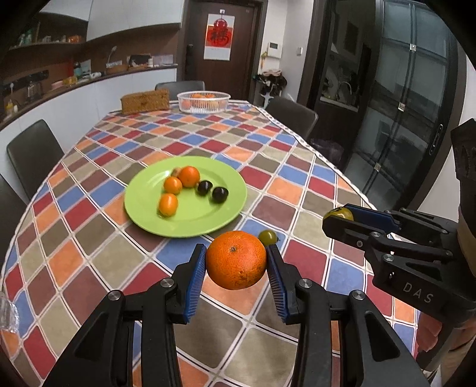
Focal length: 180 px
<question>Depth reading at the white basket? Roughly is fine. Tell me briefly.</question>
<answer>Roughly 74 cm from the viewpoint.</answer>
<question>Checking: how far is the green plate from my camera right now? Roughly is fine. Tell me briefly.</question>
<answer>29 cm, roughly.</answer>
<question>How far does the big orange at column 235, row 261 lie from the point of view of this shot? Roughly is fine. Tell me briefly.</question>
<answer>Roughly 10 cm from the viewpoint.</answer>
